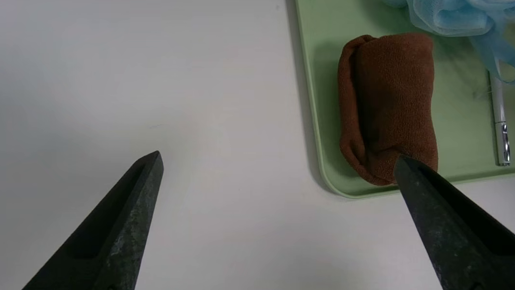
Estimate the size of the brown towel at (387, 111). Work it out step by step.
Real size ≈ 12.2 cm
Opposite edges: (384, 36), (390, 183)
Size in pixels = √((390 − 384)² + (183 − 36)²) = 147 px
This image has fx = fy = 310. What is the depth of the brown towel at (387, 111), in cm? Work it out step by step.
Depth = focal length × real size / size in pixels = 310 × 12.2 / 147 = 25.7 cm
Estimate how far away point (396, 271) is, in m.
0.31
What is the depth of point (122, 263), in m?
0.08
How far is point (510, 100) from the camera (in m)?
0.34
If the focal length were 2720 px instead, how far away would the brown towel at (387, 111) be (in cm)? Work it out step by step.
Depth = focal length × real size / size in pixels = 2720 × 12.2 / 147 = 225.7 cm
